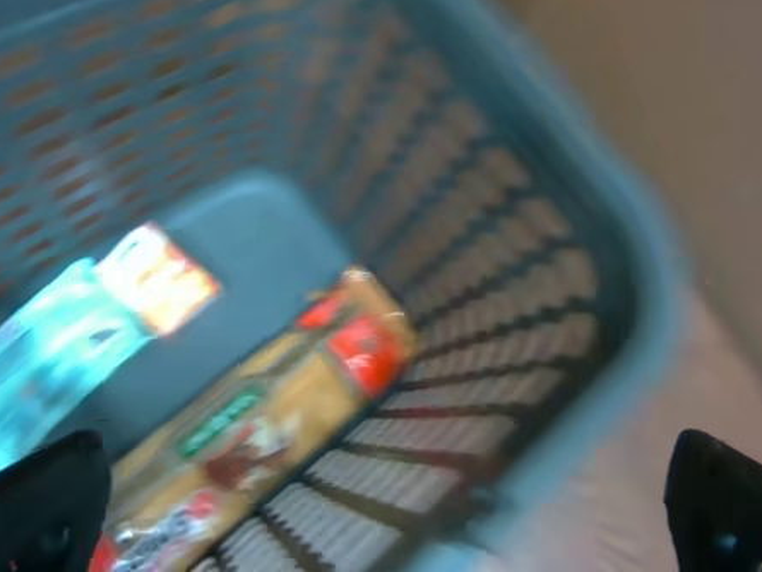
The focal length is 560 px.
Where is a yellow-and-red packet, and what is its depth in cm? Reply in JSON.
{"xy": [273, 410], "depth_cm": 39.7}
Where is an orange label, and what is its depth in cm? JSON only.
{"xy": [161, 280], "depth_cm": 41.0}
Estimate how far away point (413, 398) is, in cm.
39.4
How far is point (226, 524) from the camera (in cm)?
36.3
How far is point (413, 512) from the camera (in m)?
0.239
